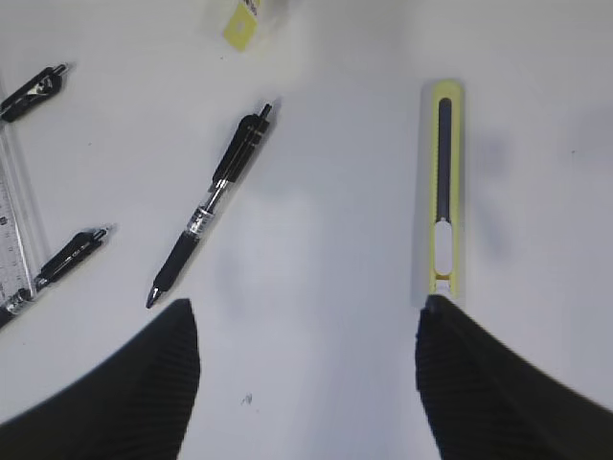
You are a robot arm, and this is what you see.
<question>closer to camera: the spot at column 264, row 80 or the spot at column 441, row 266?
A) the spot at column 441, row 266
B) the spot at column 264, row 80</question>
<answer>A</answer>
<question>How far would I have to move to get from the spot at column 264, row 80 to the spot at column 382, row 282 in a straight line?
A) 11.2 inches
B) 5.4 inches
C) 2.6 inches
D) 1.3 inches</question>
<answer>B</answer>
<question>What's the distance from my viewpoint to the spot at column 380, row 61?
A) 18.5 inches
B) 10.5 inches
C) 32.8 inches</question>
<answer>B</answer>
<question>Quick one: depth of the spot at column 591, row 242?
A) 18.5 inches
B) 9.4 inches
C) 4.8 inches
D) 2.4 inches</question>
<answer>B</answer>
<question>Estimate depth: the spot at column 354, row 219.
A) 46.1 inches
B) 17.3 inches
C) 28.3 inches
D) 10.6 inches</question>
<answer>D</answer>
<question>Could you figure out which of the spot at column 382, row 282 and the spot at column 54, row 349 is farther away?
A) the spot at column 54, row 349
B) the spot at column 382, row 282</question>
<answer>A</answer>
